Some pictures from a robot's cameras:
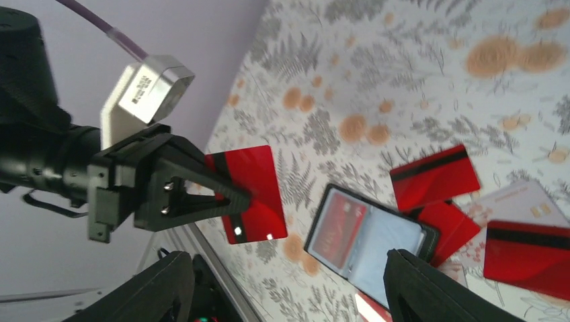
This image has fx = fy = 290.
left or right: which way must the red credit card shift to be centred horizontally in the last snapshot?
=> left
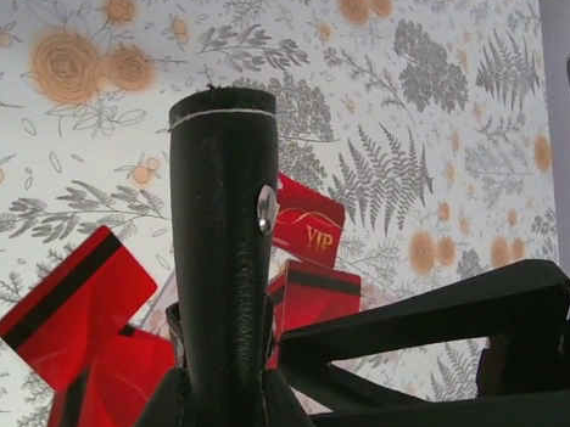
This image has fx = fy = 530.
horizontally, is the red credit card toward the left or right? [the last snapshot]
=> left
